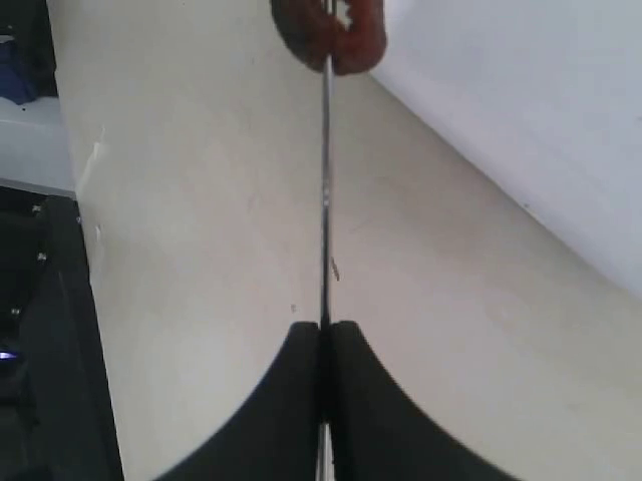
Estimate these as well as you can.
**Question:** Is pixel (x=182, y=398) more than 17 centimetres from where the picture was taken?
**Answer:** Yes

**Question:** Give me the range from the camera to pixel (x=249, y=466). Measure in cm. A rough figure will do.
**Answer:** Around 6 centimetres.

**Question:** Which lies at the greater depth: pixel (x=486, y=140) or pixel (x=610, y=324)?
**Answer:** I'd go with pixel (x=486, y=140).

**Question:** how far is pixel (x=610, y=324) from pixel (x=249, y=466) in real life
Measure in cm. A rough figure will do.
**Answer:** I get 12 centimetres.

